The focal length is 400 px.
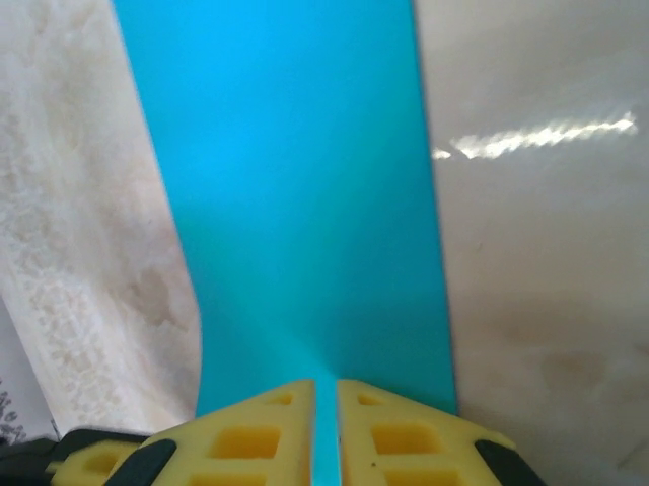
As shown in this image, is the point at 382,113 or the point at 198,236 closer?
the point at 382,113

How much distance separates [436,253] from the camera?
0.231ft

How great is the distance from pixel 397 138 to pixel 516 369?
0.146ft

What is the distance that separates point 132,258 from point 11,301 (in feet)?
1.37

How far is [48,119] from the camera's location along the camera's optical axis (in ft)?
0.60

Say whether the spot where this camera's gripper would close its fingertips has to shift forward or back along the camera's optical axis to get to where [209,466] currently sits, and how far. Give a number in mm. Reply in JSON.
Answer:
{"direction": "back", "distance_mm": 36}

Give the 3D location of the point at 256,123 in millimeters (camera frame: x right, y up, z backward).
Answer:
(-16, 28, -91)

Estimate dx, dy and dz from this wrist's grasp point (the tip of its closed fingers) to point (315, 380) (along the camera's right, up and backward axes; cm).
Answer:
(-0.3, 0.0, -1.2)

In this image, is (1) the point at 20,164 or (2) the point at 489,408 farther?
(1) the point at 20,164

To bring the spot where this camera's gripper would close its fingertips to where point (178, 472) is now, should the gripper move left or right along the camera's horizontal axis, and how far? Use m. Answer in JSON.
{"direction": "left", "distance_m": 0.021}

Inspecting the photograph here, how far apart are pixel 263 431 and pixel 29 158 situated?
234mm

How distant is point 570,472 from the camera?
2.62 inches

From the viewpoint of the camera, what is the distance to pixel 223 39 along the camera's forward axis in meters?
0.09

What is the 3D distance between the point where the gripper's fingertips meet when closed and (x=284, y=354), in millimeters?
23

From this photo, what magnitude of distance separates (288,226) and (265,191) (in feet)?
0.03

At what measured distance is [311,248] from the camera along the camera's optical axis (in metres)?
0.09

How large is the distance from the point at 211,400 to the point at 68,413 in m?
0.40

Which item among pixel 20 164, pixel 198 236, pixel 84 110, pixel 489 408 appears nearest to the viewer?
pixel 489 408

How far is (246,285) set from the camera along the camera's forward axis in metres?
0.12

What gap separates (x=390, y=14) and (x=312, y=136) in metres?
0.03

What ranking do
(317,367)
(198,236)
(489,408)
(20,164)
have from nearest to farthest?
(489,408) < (317,367) < (198,236) < (20,164)

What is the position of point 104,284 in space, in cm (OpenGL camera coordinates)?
(-11.4, -1.9, -20.5)

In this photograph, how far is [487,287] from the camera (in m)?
0.07

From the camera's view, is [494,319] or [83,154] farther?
[83,154]

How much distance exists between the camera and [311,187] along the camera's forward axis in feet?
0.28

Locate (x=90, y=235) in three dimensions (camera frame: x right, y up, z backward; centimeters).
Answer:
(-11.6, 0.6, -19.5)

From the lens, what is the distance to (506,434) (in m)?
0.07
